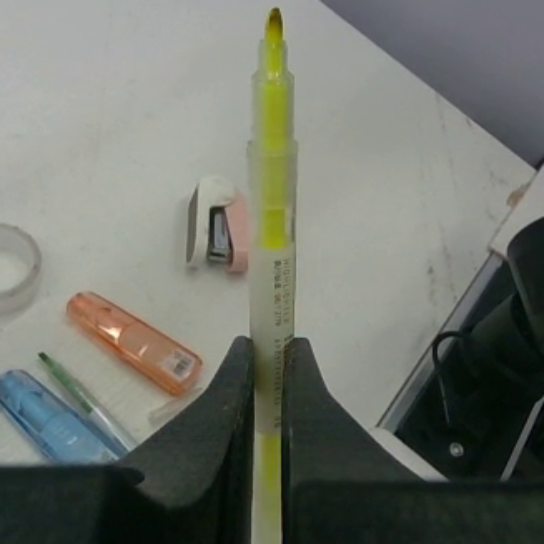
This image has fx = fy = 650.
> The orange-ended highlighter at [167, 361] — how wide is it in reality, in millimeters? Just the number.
24
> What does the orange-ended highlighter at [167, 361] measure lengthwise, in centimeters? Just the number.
8.5
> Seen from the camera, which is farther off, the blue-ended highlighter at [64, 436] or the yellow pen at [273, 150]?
blue-ended highlighter
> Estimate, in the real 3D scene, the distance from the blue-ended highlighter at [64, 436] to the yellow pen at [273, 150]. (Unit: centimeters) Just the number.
25.6
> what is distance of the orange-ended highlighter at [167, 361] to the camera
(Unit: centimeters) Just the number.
37.0
